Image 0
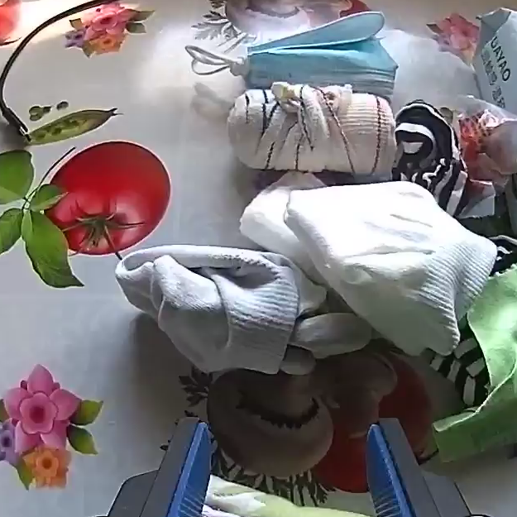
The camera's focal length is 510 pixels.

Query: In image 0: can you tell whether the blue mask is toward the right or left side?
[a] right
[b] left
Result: [a] right
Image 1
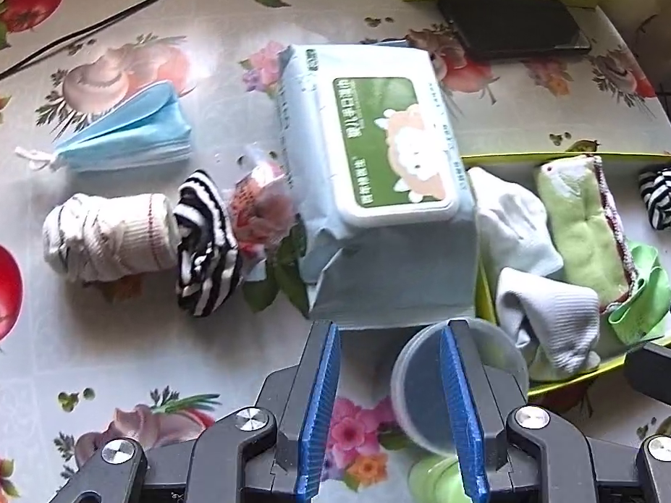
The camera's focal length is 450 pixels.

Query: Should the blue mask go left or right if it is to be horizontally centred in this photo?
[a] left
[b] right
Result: [b] right
